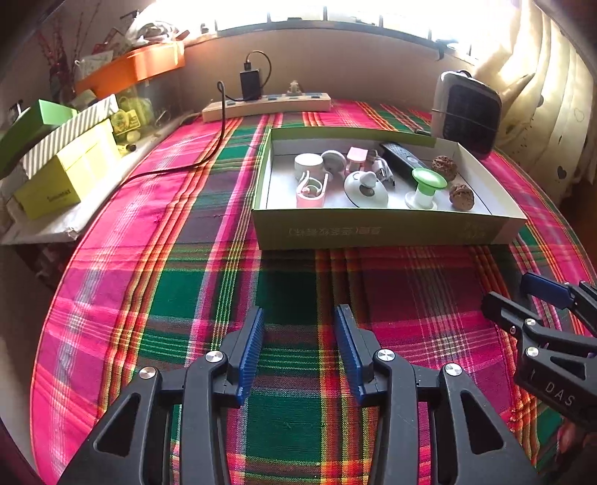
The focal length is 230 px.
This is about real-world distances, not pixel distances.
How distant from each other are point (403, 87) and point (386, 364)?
641 millimetres

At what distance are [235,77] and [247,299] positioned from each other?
578mm

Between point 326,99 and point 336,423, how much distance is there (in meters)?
0.461

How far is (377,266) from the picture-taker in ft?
0.484

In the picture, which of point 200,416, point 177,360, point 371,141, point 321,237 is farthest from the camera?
point 371,141

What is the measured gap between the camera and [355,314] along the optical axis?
0.127 metres

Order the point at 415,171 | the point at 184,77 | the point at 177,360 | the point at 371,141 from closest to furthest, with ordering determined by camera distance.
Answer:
1. the point at 177,360
2. the point at 415,171
3. the point at 371,141
4. the point at 184,77

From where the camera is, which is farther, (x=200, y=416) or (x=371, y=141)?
(x=371, y=141)

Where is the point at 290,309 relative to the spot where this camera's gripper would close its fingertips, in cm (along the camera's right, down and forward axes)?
(-0.5, -0.3, 0.1)

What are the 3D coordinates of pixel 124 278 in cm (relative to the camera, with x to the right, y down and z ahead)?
(-14.0, 2.0, 14.6)

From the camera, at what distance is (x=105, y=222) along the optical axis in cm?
19.3

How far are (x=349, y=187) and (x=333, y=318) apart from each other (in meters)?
0.100

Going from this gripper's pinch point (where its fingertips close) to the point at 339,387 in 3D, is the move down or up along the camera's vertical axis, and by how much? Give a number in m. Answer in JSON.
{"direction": "down", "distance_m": 0.033}

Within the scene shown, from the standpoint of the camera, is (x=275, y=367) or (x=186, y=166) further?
(x=186, y=166)

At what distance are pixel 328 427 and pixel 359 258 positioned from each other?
107mm

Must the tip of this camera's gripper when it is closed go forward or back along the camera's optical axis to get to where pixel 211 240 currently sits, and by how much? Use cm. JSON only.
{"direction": "forward", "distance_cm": 3.7}

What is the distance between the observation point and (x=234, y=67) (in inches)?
16.60

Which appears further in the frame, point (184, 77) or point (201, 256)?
point (184, 77)

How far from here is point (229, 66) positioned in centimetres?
41.7

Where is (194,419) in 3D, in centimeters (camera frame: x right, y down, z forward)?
(-2.9, 4.6, 4.7)

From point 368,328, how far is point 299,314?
4.0cm

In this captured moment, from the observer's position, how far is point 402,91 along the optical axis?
44.2cm

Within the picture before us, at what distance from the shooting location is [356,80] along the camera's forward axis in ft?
1.448

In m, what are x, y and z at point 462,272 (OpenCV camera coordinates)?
(0.124, 0.014, 0.141)

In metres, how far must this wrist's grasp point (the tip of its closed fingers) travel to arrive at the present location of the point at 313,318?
0.010

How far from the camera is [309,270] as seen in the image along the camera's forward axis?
0.485 ft

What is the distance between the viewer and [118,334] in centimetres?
11.6
